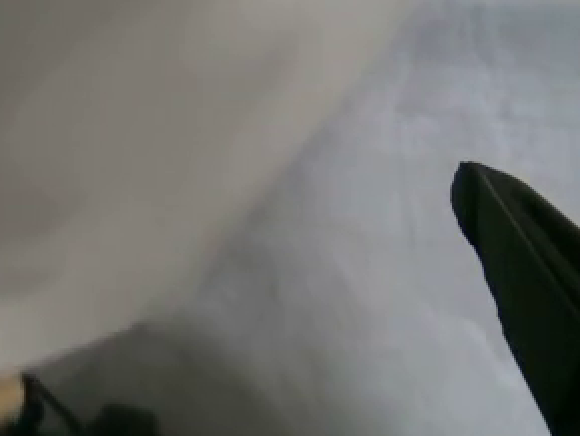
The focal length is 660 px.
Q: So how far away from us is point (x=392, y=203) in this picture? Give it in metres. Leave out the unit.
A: 0.728
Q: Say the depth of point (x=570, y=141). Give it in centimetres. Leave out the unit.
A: 72.6
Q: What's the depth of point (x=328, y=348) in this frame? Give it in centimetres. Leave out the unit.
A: 72.2
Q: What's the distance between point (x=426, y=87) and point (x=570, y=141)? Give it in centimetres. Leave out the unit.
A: 15.0
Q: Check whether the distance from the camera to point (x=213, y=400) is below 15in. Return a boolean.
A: false
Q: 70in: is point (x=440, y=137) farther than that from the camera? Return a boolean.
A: false
